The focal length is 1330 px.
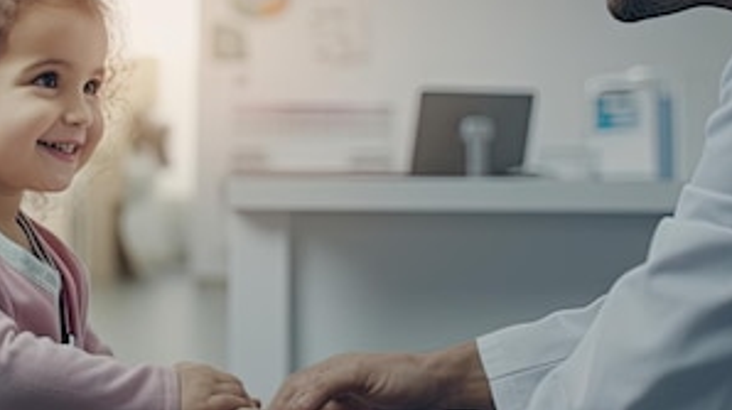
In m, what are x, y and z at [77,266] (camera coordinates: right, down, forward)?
(-0.30, 0.06, 1.35)

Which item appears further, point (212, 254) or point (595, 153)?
point (212, 254)

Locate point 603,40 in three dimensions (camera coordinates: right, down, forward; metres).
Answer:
(1.25, -0.87, 7.11)

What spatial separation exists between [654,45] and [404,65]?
131 centimetres

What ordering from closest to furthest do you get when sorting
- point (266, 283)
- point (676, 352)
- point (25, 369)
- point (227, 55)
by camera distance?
1. point (676, 352)
2. point (25, 369)
3. point (266, 283)
4. point (227, 55)

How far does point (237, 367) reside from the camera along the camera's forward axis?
253 cm

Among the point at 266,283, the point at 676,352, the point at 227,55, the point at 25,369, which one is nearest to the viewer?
the point at 676,352

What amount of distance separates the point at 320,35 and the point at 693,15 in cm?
194

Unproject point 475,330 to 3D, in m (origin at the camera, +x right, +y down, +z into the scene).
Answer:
(0.21, 0.24, 2.60)

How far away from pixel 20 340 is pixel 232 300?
1.43 m

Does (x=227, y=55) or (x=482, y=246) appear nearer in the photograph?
(x=482, y=246)

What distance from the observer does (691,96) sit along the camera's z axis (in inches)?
276

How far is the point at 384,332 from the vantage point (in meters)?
2.60

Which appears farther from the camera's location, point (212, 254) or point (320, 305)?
point (212, 254)

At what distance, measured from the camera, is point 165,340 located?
5172mm

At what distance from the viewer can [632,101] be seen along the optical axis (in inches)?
114

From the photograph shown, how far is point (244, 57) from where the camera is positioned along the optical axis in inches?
273

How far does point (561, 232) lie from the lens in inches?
102

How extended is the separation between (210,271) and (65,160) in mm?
5957

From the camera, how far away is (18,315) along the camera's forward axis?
1228 millimetres

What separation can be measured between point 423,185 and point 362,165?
465cm

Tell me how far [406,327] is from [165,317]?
12.2 ft

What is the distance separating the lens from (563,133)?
7.04 metres
